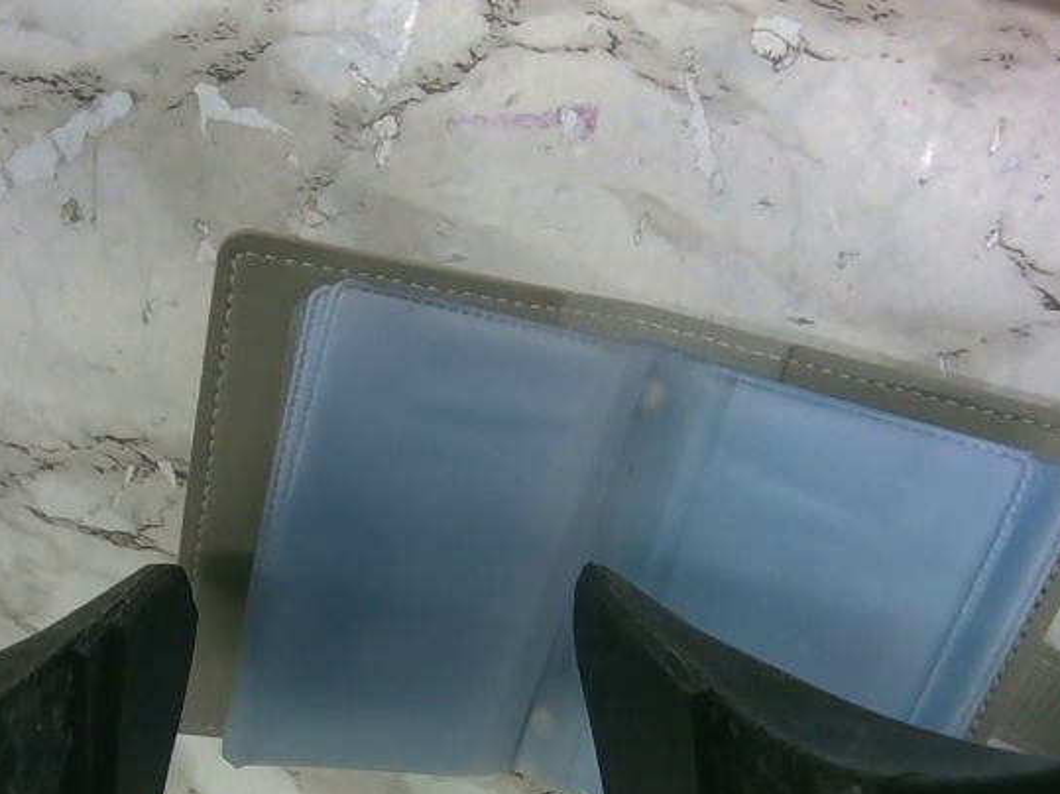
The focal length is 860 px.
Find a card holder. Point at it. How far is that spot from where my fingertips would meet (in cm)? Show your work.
Where the fingertips would meet: pixel (380, 585), depth ≈ 14.9 cm
Card holder: pixel (471, 433), depth ≈ 14.7 cm
Forward = object depth − fingertip depth = 14.7 − 14.9 = -0.2 cm
Right of the fingertips ≈ 1.6 cm
Down from the fingertips ≈ -2.6 cm
Distance = √(forward² + right² + down²) = √((-0.2)² + 1.6² + (-2.6)²) = 3.1 cm
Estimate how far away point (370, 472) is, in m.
0.149
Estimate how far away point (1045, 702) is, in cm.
15.7
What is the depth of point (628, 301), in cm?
15.6
